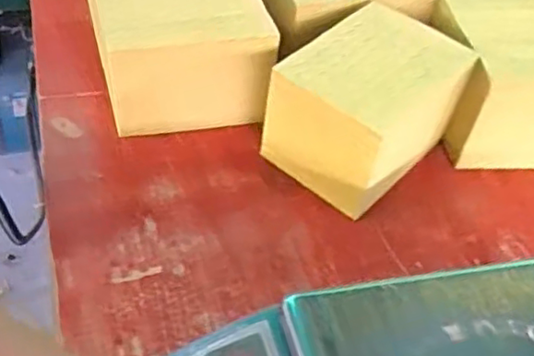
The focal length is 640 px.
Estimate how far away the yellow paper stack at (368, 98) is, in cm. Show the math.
Edge pixels: (418, 20), (303, 186)
Physical size ≈ 19.7 cm
Size in pixels = √((418 − 303)² + (186 − 20)²) = 202 px
Depth = focal length × physical size / size in pixels = 640 × 19.7 / 202 = 62.4 cm
